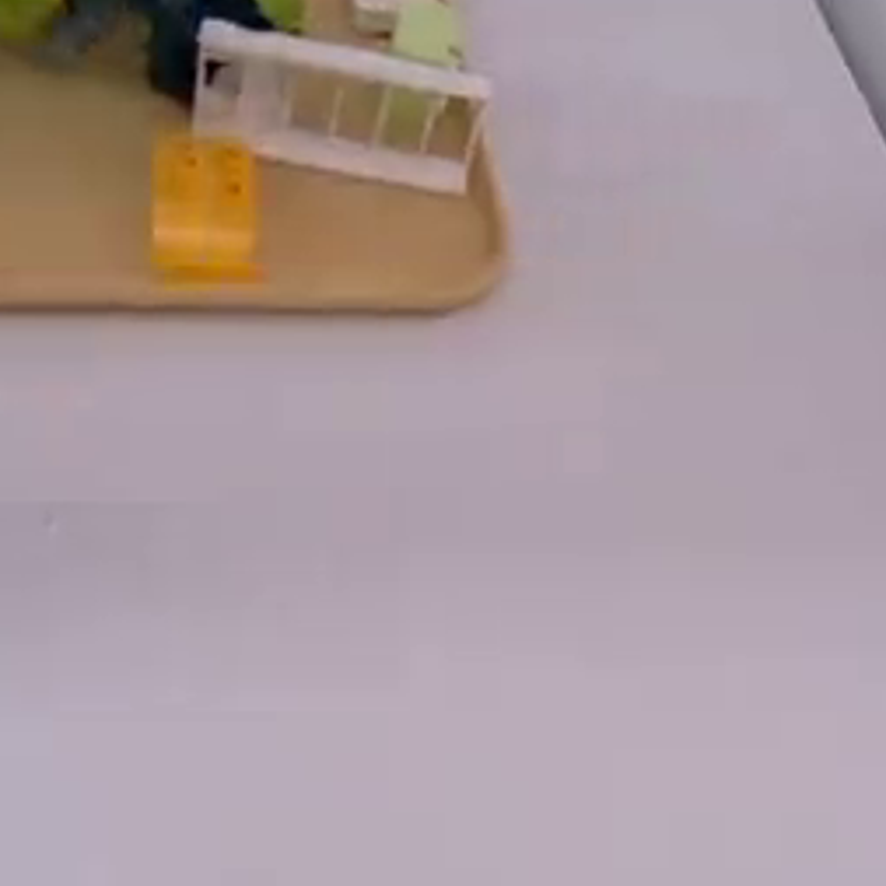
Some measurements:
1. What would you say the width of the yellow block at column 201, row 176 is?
That'd be about 3.1 centimeters.
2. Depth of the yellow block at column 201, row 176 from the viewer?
About 43.9 centimeters.
